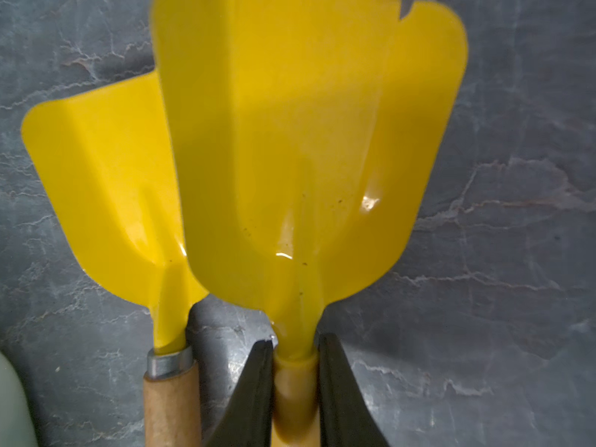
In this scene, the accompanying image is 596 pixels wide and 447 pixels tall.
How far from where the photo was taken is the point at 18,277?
139 mm

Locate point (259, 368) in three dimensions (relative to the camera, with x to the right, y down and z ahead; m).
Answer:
(-0.012, 0.043, 0.081)

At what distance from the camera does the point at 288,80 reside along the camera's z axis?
0.300 feet

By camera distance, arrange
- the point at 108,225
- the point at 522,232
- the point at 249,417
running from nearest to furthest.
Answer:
the point at 249,417 < the point at 522,232 < the point at 108,225

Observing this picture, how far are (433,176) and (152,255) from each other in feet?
0.404

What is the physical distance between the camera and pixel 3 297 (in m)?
0.142

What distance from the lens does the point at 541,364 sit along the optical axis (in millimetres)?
93

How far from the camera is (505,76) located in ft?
0.280

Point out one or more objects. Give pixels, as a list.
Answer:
- yellow shovel [306, 155]

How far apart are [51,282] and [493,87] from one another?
21.9 centimetres

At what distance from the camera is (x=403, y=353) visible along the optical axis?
10.2 cm

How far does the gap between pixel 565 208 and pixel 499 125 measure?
34 mm

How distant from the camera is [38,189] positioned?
0.425ft

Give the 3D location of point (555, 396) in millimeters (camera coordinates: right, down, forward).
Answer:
(93, 58, 93)

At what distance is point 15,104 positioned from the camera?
127 mm

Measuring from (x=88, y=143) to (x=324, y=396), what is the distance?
0.411ft

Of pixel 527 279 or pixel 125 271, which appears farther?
pixel 125 271
